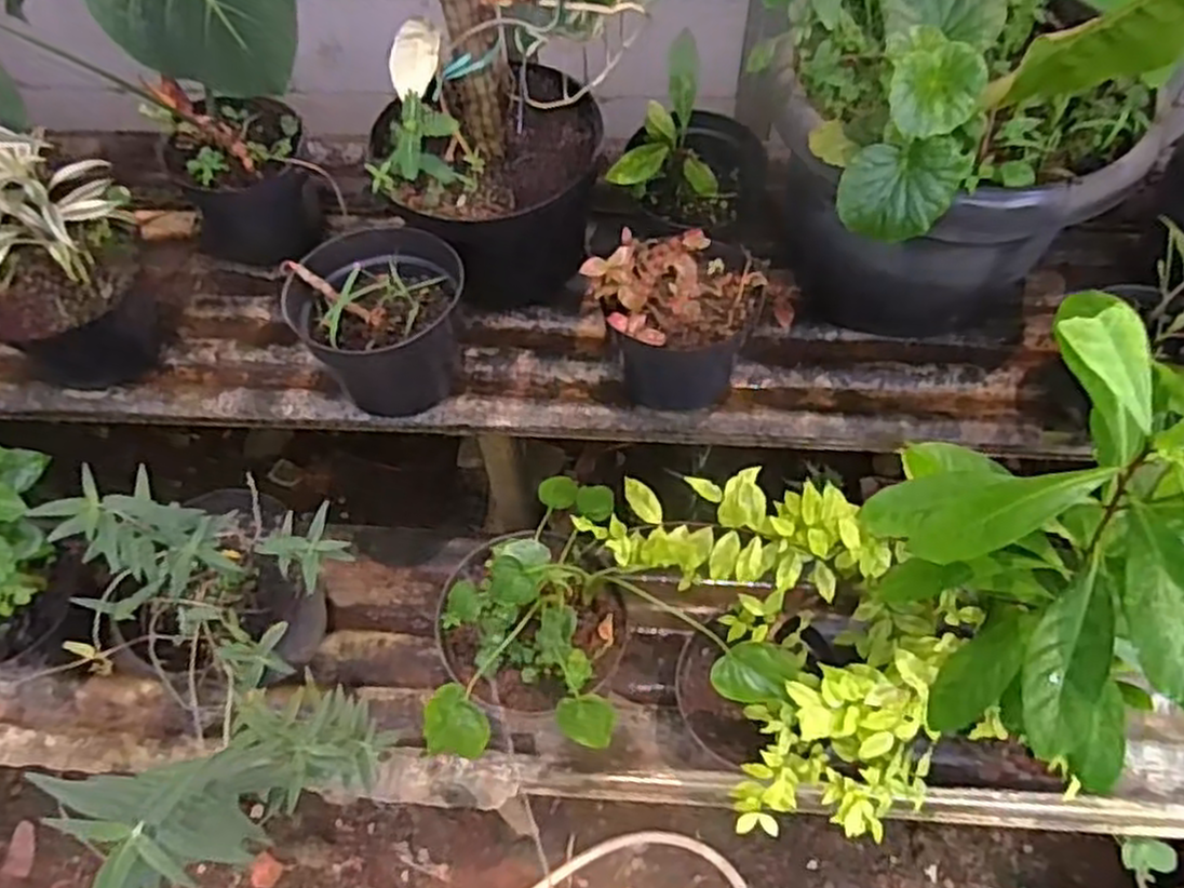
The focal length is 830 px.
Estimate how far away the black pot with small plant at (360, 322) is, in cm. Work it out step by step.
Opposite edges: (371, 227), (371, 414)
Real size ≈ 20.7 cm
Size in the image = 414 − 227 = 187 px
Depth = focal length × real size ÷ size in the image = 830 × 20.7 ÷ 187 = 91.9 cm
